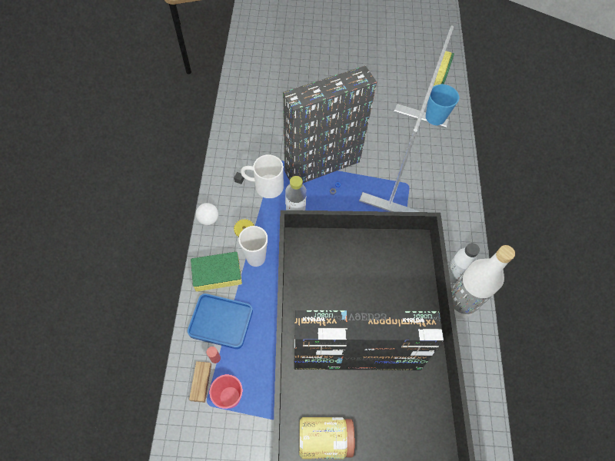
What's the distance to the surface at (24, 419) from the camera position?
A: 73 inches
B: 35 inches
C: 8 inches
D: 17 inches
A
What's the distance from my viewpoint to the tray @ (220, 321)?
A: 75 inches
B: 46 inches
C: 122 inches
B
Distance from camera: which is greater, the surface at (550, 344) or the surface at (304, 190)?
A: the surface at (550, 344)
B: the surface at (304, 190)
A
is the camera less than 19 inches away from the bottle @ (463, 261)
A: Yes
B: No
B
